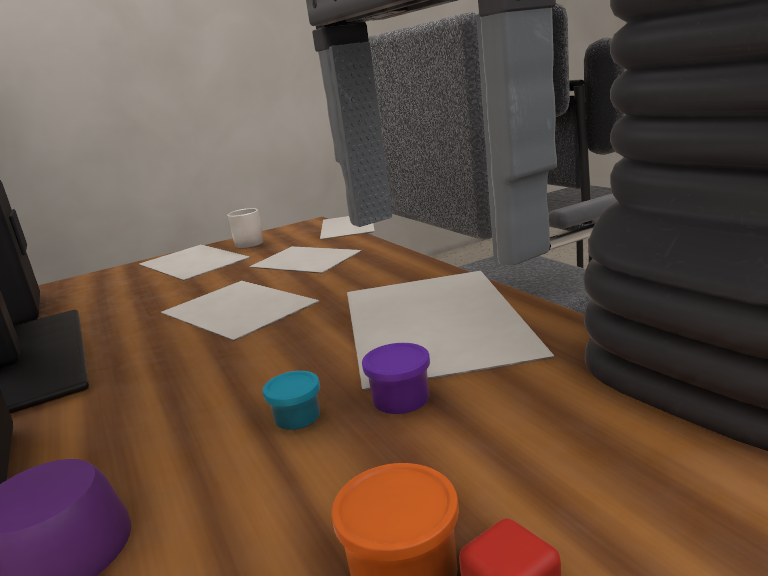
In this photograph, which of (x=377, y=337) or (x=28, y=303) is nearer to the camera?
(x=377, y=337)

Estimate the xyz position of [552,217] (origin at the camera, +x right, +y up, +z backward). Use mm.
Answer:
(379, 158, -1352)

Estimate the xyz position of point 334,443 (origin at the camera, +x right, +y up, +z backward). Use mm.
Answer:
(-48, -149, -578)

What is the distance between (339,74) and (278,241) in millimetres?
1045

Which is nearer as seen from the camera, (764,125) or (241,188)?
(764,125)

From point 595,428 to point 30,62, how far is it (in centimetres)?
269.3

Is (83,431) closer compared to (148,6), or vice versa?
(83,431)

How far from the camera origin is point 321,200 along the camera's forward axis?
10.399 ft

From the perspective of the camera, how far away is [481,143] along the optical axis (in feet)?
4.020

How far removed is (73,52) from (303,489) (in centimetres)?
258.6

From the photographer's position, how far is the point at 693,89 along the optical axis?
0.520 metres

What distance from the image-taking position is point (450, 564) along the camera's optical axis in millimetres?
394

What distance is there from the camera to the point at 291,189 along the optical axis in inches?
121.15

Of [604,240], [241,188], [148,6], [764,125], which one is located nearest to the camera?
[764,125]

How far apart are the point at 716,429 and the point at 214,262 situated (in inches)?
38.34

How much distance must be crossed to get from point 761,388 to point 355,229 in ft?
3.154

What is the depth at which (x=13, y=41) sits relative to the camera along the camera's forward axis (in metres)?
2.387

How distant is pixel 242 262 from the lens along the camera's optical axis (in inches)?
47.98

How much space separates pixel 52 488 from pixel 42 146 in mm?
2480

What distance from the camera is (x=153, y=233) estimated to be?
9.230 ft

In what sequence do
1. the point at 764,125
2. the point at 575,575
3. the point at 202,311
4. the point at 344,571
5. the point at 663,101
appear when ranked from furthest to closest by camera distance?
the point at 202,311 → the point at 663,101 → the point at 764,125 → the point at 344,571 → the point at 575,575

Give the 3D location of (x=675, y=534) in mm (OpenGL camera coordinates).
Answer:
(204, -172, -420)

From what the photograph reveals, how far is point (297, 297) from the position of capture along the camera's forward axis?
0.971 metres
